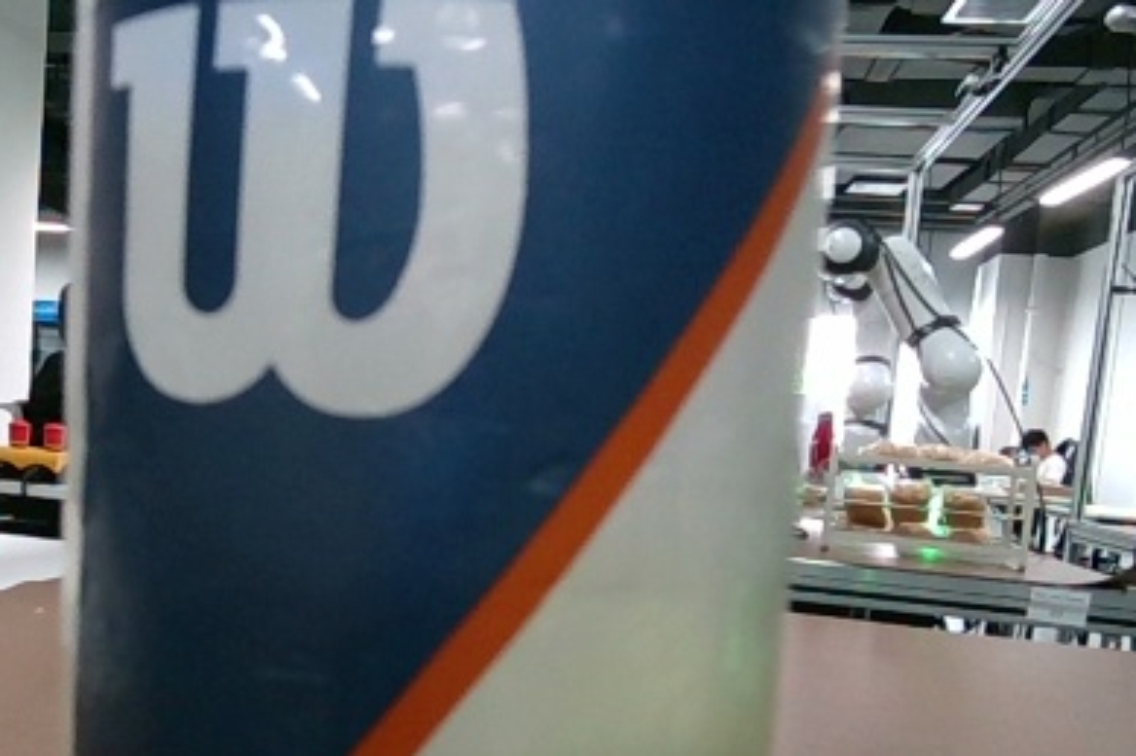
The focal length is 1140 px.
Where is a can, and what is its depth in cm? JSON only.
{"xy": [433, 544], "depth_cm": 8.2}
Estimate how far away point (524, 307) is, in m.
0.079
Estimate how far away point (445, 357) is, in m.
0.080
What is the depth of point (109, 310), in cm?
8.8
